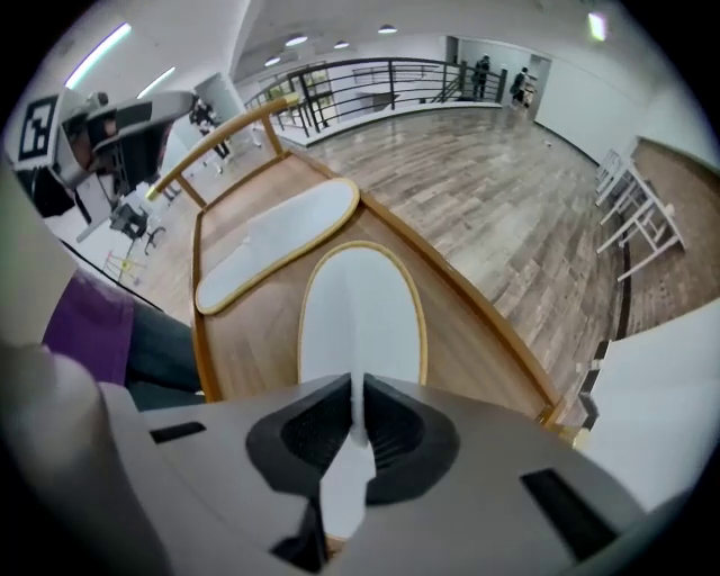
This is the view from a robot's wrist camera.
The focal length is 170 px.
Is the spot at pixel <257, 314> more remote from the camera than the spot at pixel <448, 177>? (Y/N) N
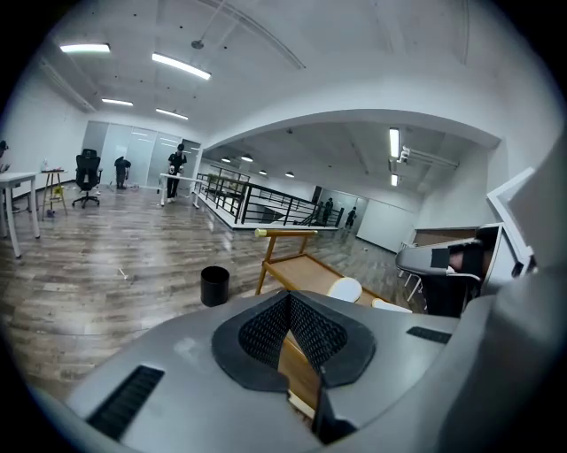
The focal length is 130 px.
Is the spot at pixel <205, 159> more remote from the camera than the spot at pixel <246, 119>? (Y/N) Y
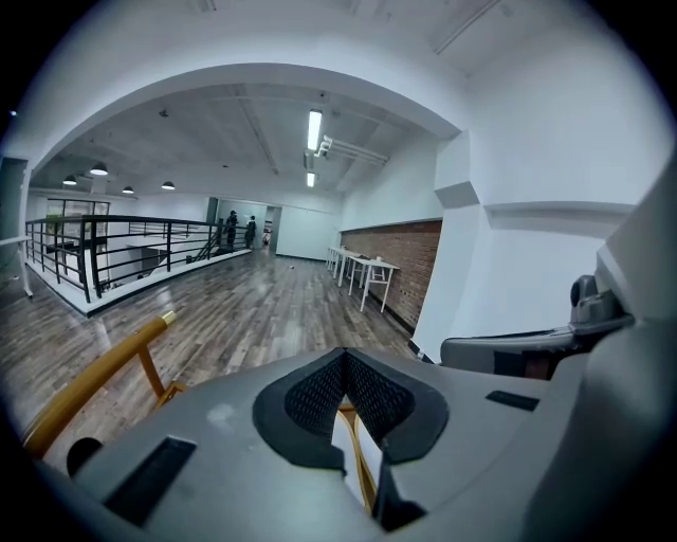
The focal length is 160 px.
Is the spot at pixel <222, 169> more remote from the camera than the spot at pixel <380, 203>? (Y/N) Y
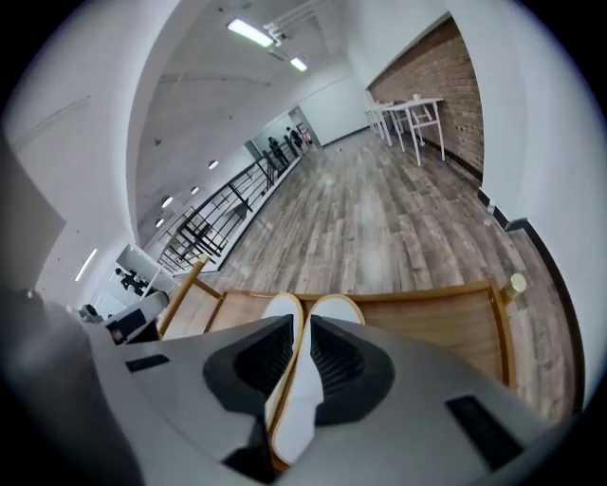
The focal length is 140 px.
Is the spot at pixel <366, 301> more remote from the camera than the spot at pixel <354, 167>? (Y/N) N
